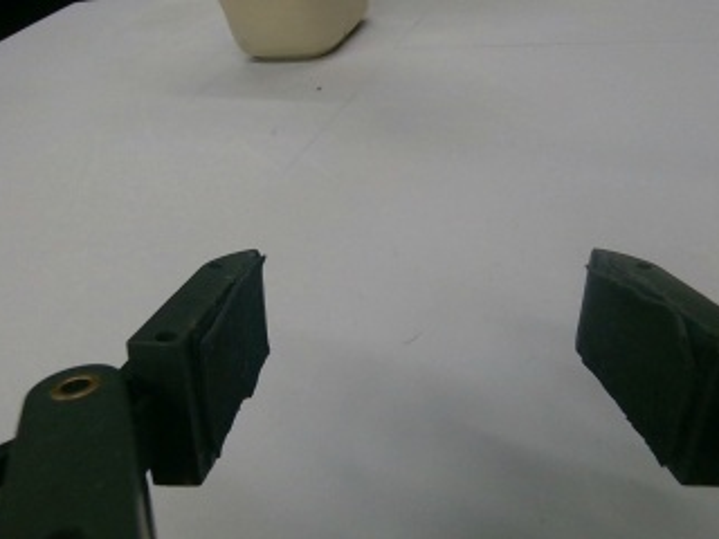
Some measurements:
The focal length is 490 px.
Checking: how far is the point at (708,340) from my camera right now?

Roughly 2.6 inches from the viewpoint.

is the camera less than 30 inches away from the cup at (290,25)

yes

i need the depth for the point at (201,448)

I'd say 3.0 inches.

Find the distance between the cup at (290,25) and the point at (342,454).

I'd say 10.7 inches.

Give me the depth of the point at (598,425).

The point at (598,425) sits about 4.8 inches away.

